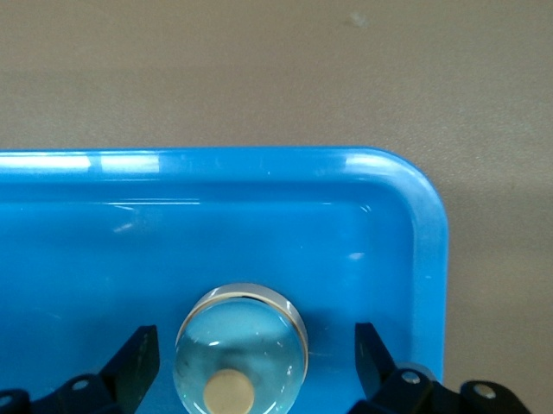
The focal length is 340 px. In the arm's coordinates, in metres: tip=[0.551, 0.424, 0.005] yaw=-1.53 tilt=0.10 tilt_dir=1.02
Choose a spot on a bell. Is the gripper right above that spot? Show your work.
Bell: pixel (240, 359)
Going straight down, the gripper lands at: (256, 329)
Offset right in the picture ≈ -0.003 m
Offset up in the picture ≈ 0.001 m
Picture right, in the arm's axes = (cos(yaw), sin(yaw)) = (cos(-1.53), sin(-1.53)) = (0.041, -0.999)
Picture up, in the arm's axes = (-sin(yaw), cos(yaw)) = (0.999, 0.041)
Move = offset right × picture right + offset up × picture up = -0.003 × (0.041, -0.999) + 0.001 × (0.999, 0.041) = (0.001, 0.003) m
New position = tip + move = (0.551, 0.424) + (0.001, 0.003) = (0.552, 0.427) m
Length of the move = √(0.001² + 0.003²) = 0.003 m
Lined up (within 0.02 m)? 0.003 < 0.02, so yes
